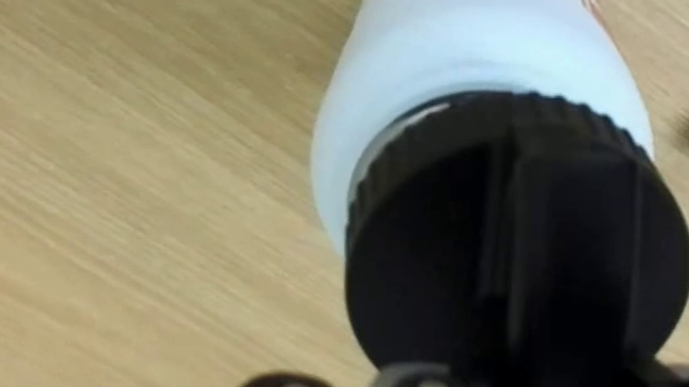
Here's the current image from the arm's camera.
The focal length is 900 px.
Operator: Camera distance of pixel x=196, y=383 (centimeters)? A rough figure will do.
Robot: Approx. 54 cm.
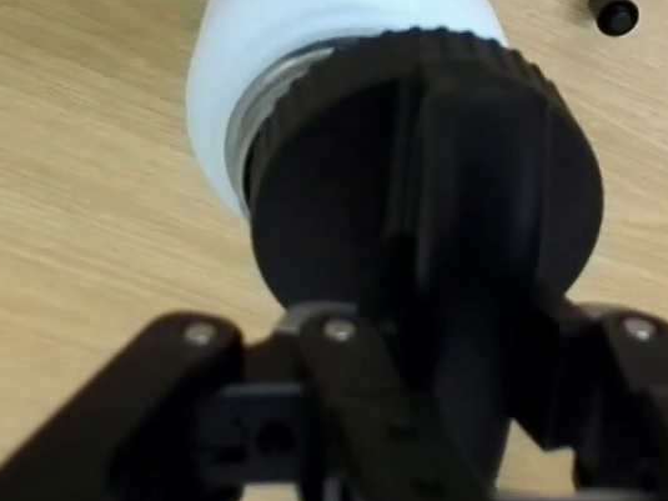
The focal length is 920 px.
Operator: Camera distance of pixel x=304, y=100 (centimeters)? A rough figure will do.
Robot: Approx. 18 cm.
